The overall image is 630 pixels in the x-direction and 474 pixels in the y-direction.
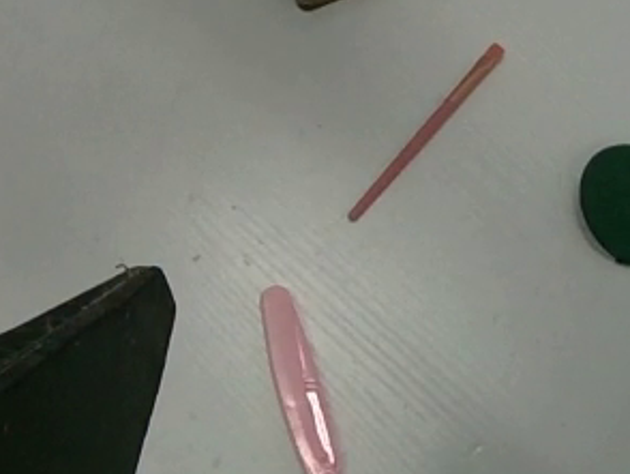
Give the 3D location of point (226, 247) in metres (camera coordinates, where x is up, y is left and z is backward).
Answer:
(-0.004, 0.034, -0.340)

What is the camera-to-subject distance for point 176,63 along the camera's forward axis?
0.36 metres

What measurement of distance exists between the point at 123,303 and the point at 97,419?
0.02 metres

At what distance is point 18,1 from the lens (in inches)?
14.67

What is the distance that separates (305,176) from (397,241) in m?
0.05

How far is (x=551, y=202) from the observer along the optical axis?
1.124ft

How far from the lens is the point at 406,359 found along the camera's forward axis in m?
0.33

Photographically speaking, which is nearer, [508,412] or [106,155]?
[508,412]

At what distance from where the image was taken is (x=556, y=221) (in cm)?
34.0

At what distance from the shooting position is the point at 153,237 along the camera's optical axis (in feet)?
1.12

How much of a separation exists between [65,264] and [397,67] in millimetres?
157

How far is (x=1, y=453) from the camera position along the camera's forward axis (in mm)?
98

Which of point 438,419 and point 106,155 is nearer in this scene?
point 438,419

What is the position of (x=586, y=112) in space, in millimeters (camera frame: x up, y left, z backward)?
(54, -118, -354)

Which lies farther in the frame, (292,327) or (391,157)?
(391,157)

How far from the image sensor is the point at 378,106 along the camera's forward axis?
0.36 metres

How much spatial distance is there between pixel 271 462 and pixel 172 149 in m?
0.13

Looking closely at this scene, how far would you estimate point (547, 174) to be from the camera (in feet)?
1.14

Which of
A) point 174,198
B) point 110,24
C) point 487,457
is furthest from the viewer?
point 110,24

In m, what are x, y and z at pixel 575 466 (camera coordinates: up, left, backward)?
(-0.086, -0.097, -0.313)

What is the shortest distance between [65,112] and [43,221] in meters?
0.05

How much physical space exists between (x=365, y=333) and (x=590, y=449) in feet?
0.31

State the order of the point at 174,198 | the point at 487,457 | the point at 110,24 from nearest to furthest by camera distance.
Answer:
the point at 487,457
the point at 174,198
the point at 110,24
